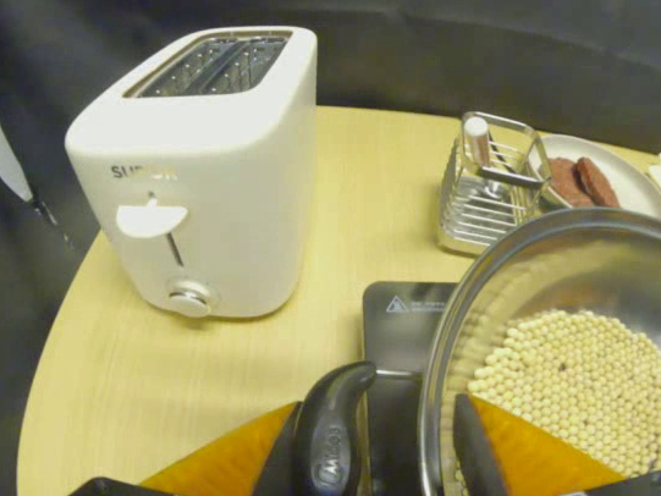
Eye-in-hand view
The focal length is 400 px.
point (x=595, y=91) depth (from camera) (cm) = 42.5
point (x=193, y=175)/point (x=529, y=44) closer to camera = point (x=193, y=175)
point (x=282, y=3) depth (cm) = 39.3
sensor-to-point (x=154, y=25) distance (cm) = 41.1
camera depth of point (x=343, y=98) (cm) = 50.2
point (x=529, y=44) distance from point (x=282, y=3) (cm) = 32.2
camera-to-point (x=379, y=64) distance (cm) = 45.4
